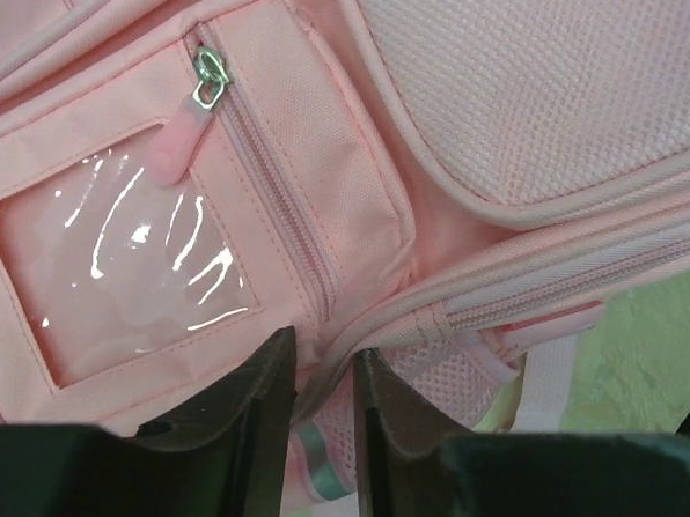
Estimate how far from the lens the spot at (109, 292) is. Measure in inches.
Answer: The spot at (109, 292) sits about 7.1in away.
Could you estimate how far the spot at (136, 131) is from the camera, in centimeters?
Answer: I'd estimate 17.3cm.
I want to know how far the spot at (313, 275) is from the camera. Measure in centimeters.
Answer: 16.0cm, roughly.
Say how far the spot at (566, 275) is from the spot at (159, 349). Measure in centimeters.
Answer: Just about 14.9cm.
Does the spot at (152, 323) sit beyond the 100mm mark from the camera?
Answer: Yes.
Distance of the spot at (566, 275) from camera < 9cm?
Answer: No.
